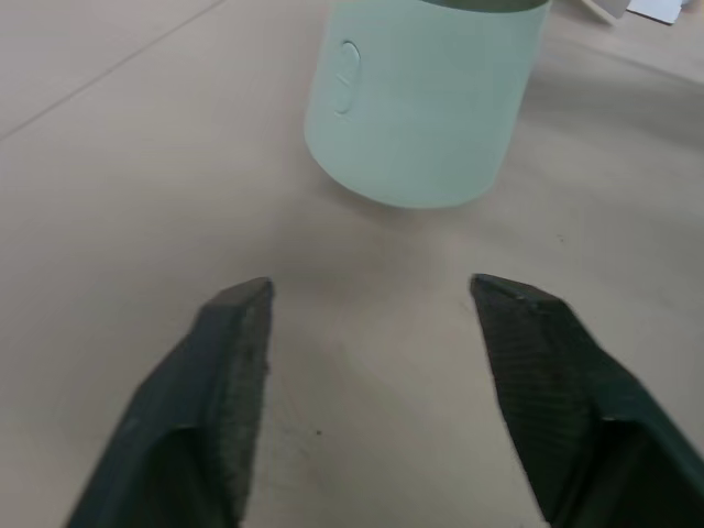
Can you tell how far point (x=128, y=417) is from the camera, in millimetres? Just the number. 61
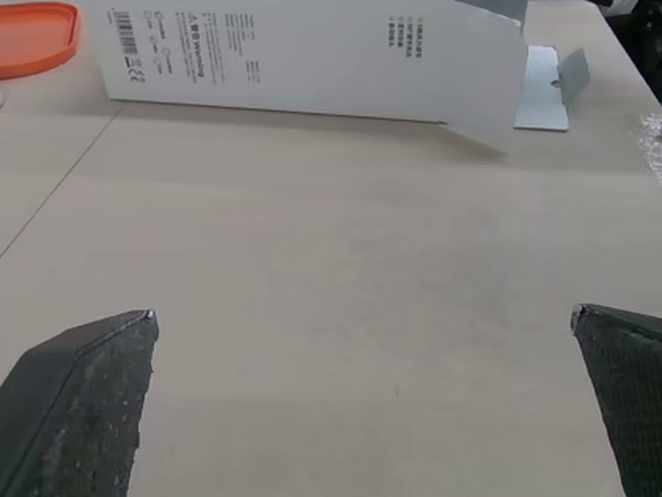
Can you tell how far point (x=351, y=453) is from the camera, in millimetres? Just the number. 221
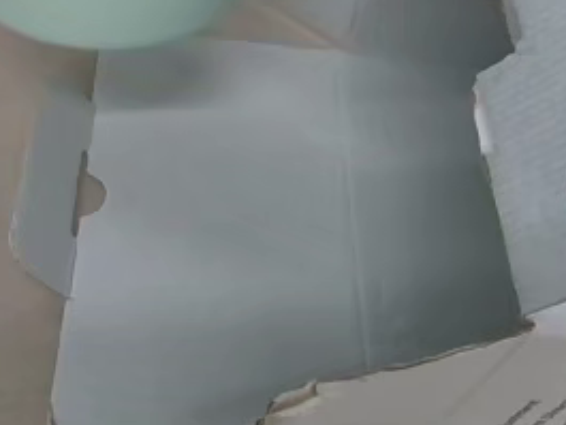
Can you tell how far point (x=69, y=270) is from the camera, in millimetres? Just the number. 233
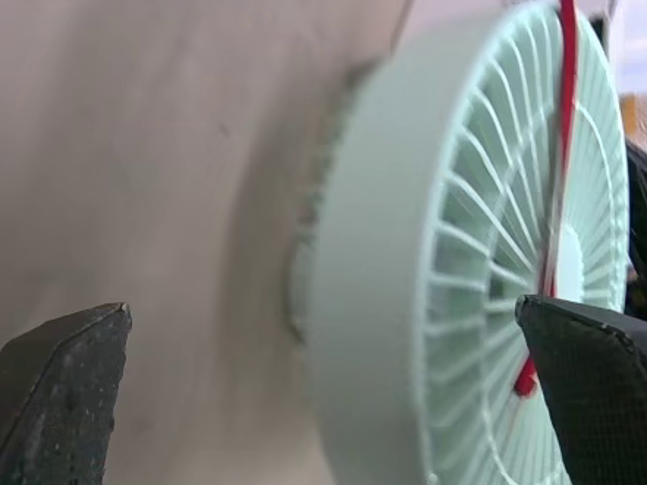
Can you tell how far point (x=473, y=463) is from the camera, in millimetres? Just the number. 115
